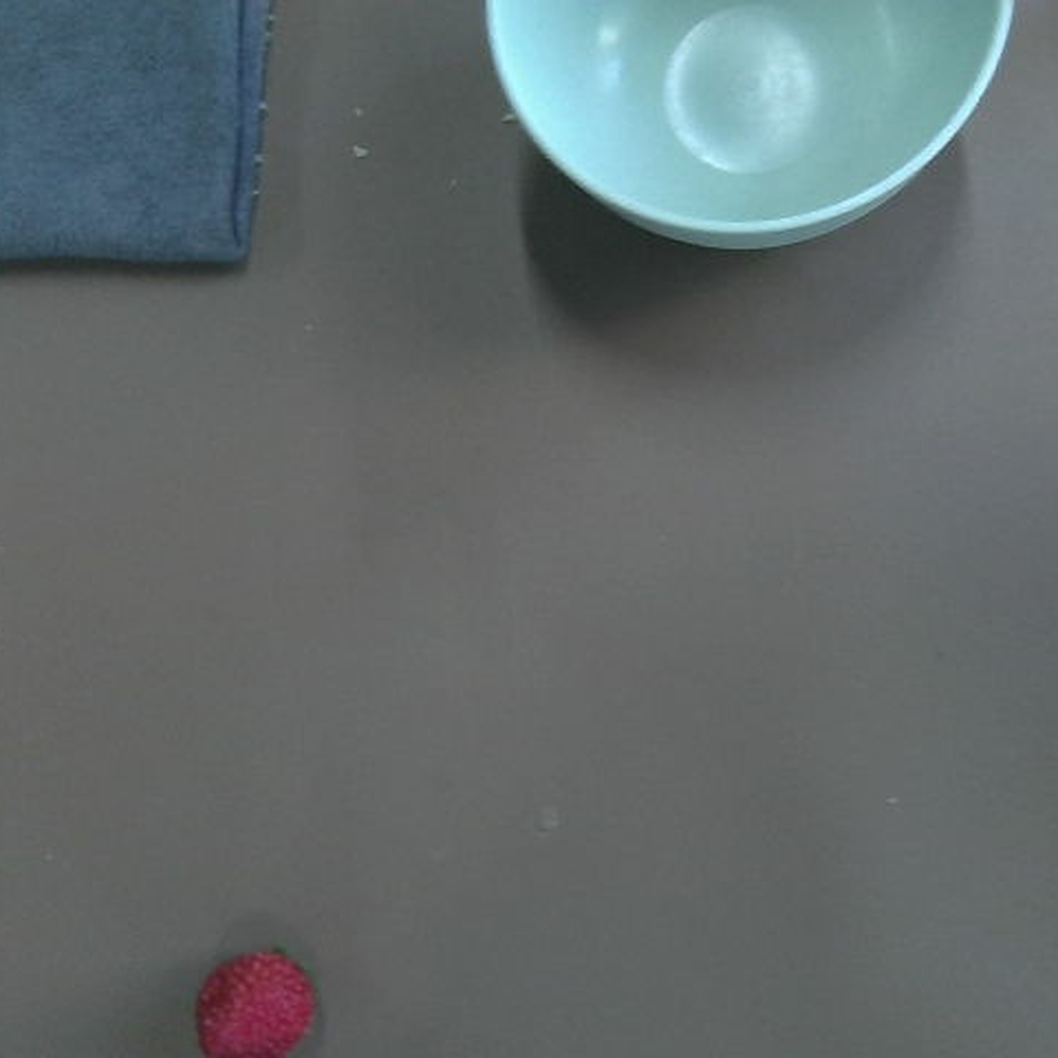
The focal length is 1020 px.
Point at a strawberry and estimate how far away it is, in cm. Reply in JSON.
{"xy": [256, 1003], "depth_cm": 27.8}
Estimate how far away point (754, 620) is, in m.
0.30
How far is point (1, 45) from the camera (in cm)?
33.2
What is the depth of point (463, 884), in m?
0.30
